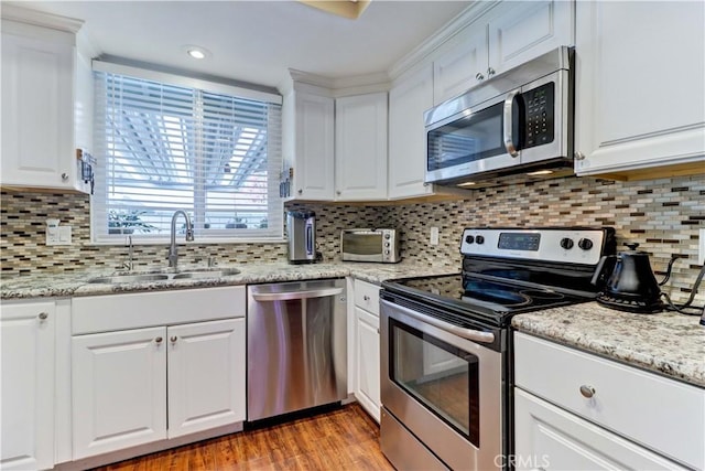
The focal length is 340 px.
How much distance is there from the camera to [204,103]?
8.01 feet

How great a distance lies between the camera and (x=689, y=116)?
952mm

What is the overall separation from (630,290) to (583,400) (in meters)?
0.45

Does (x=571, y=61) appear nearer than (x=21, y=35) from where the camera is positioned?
Yes

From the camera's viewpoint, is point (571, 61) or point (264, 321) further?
point (264, 321)

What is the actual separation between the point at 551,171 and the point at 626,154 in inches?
13.6

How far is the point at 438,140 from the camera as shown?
6.01 ft

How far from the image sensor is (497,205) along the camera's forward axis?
191 centimetres

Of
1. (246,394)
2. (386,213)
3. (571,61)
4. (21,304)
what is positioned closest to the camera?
(571,61)

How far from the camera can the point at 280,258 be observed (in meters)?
2.59

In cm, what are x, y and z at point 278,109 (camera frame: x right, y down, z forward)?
(-58, -98, 265)

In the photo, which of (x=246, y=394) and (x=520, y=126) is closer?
(x=520, y=126)

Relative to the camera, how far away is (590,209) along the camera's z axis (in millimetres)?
1455

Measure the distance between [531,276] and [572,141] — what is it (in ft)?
2.05

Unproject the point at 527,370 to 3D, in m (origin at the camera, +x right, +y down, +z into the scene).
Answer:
(0.52, 0.40, 1.02)

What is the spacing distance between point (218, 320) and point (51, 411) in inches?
30.4

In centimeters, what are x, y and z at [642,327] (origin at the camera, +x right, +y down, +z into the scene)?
(80, 25, 94)

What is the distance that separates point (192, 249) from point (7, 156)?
1.01m

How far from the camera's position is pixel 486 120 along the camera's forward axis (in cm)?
151

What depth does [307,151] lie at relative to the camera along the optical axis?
93.9 inches

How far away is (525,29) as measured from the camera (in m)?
1.41

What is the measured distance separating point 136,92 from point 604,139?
2.60 m

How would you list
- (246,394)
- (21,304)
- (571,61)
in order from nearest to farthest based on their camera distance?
(571,61) → (21,304) → (246,394)
